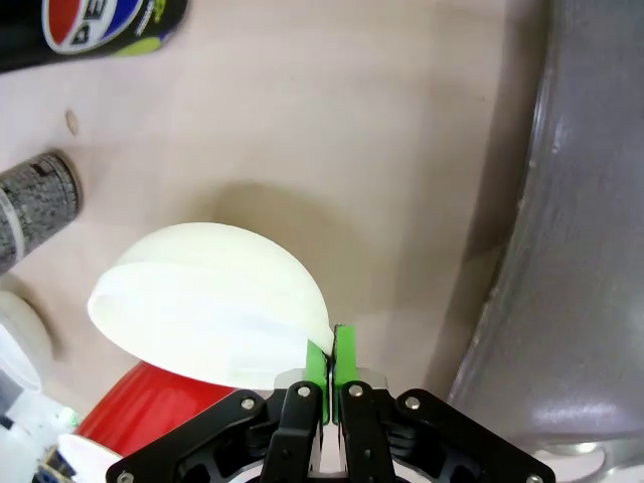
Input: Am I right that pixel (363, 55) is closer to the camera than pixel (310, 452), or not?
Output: no
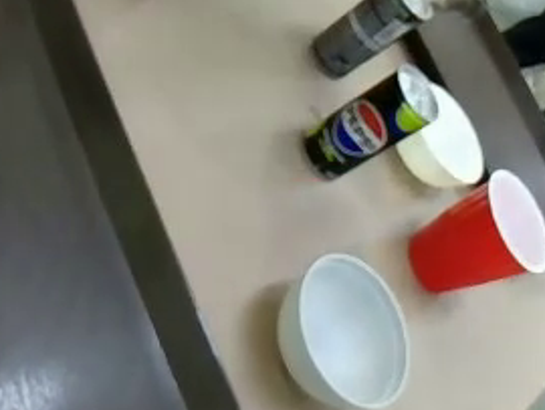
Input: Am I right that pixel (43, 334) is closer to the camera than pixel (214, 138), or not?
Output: yes
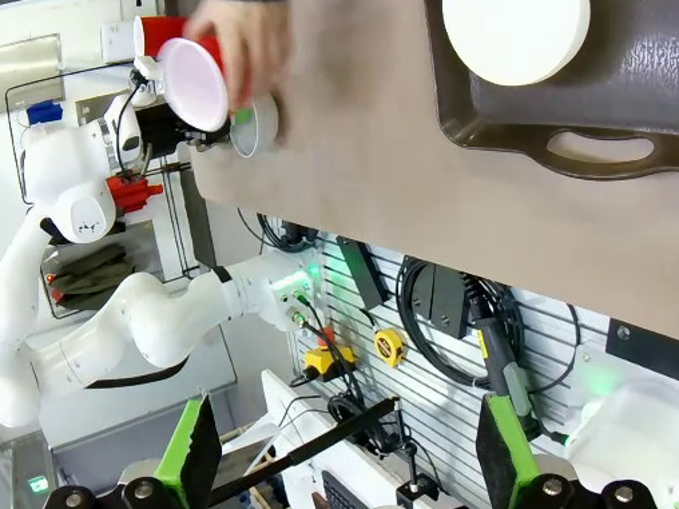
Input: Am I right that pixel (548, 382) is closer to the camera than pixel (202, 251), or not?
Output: yes
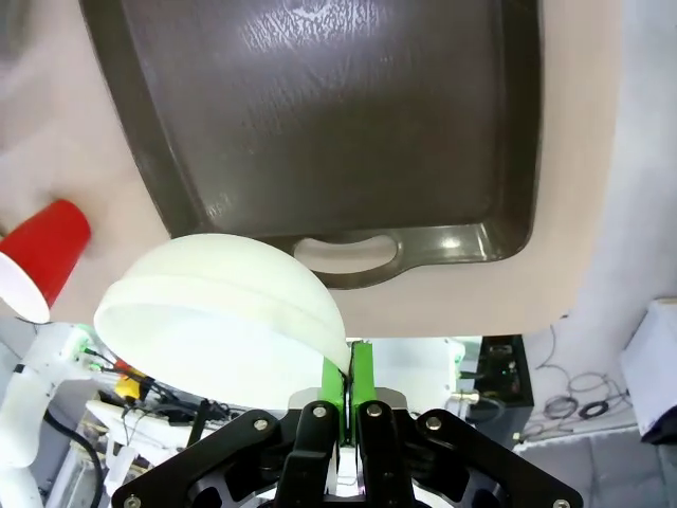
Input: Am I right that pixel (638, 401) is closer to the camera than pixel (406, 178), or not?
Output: no
